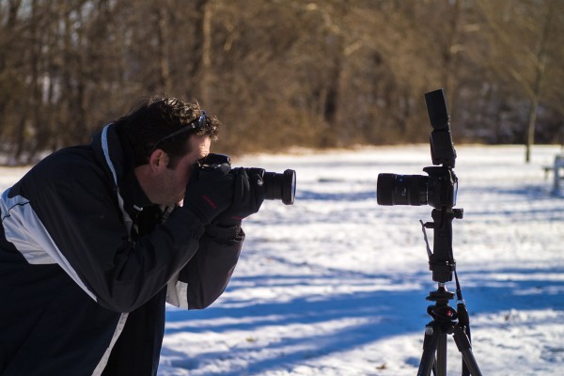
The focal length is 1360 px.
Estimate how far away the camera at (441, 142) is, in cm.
452.3
